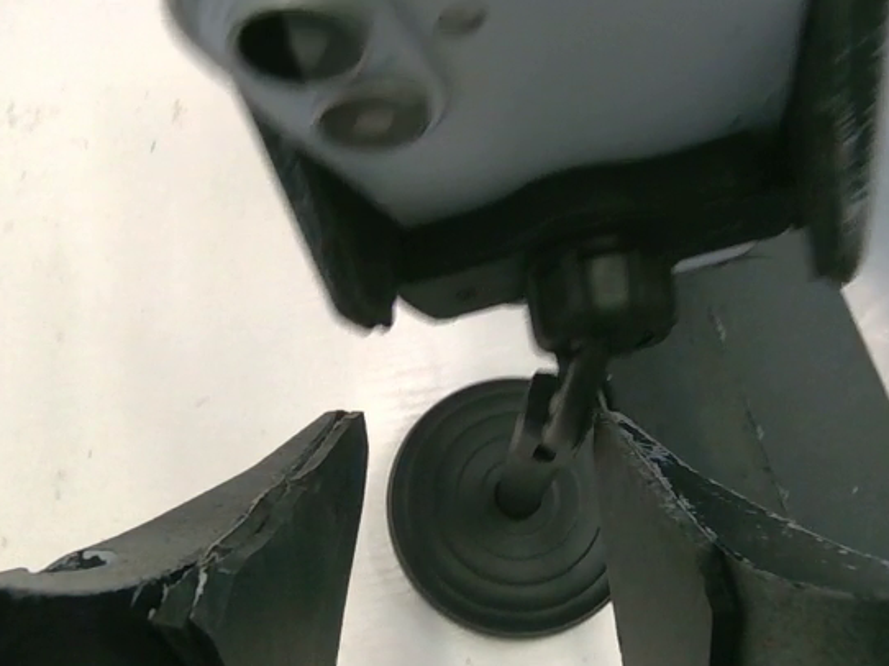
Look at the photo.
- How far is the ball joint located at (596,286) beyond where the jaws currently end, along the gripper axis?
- The ball joint located at (596,286) is 0.7 centimetres ahead.
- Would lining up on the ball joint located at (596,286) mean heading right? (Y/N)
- Y
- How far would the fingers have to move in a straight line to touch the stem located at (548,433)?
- 1.8 centimetres away.
